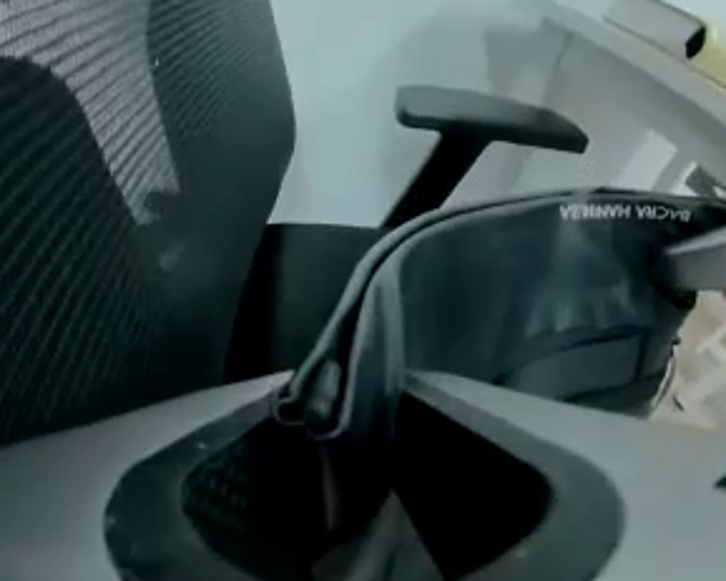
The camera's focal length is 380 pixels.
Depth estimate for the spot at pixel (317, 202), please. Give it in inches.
Approximately 24.9 inches
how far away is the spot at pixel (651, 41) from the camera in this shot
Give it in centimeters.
Approximately 28.3 centimeters
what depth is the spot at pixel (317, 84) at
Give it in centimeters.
Approximately 45.1 centimeters
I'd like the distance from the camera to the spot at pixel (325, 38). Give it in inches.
Approximately 15.7 inches
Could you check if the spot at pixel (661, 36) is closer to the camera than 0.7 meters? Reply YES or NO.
YES
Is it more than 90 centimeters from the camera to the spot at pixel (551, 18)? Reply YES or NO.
NO
